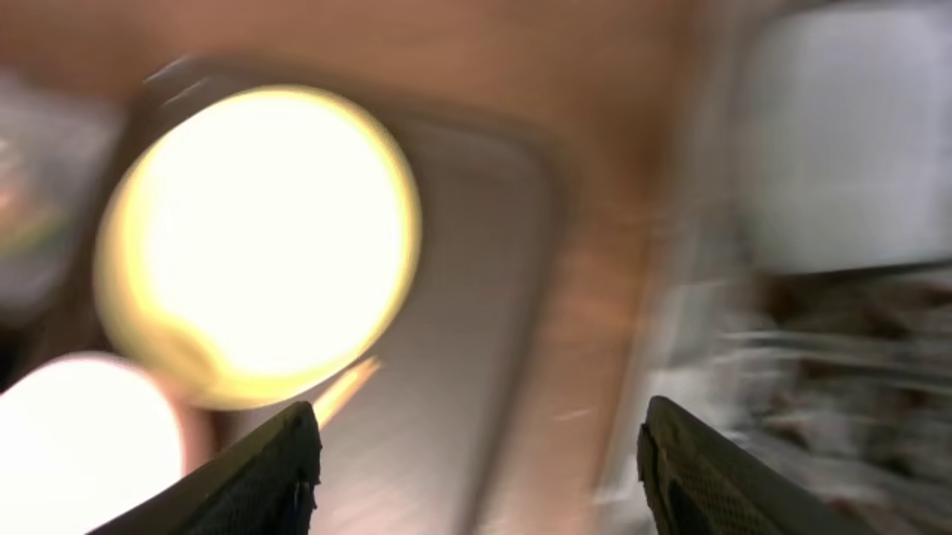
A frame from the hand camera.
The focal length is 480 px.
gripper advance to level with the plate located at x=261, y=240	8 in
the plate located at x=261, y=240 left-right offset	left 5 in
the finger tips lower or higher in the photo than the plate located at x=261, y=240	lower
